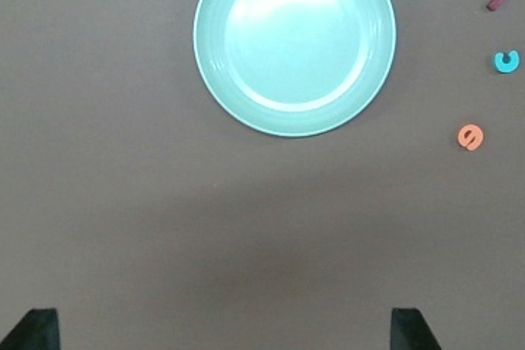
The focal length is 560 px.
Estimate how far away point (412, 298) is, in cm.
59.7
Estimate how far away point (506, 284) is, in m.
0.595
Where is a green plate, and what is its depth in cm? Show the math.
Position in the image: (294, 23)
Edge pixels: (194, 35), (395, 35)
Span in the image = 395 - 194 = 201 px
Real span: about 19.6 cm
Distance from the camera = focal length * real span / span in the image = 560 * 19.6 / 201 = 54.6 cm
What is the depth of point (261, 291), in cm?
59.6
